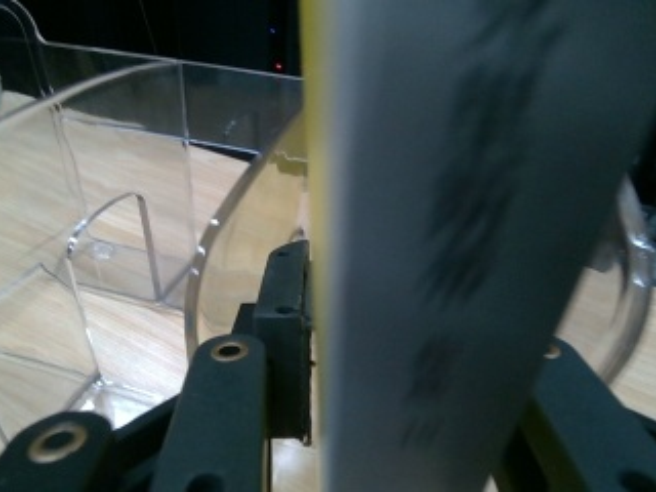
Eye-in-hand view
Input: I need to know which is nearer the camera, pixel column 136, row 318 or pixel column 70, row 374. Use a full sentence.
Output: Of the two, pixel column 136, row 318 and pixel column 70, row 374, the one nearest the camera is pixel column 70, row 374.
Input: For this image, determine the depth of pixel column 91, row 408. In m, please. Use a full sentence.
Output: Relative to the camera, pixel column 91, row 408 sits at a depth of 0.193 meters.
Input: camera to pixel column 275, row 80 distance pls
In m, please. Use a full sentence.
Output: Pixel column 275, row 80 appears at a camera distance of 0.207 meters.
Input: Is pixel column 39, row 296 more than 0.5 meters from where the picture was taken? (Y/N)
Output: N
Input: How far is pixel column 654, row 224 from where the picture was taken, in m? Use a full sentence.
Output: The camera sees pixel column 654, row 224 at a depth of 1.595 meters.
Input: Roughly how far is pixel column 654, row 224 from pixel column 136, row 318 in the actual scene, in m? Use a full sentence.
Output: The real-world distance between pixel column 654, row 224 and pixel column 136, row 318 is approximately 1.860 meters.
